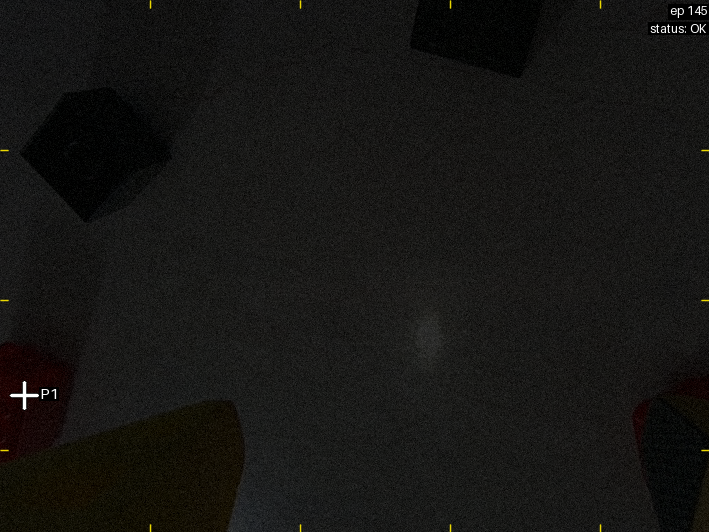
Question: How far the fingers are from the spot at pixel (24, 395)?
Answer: 21.5 cm

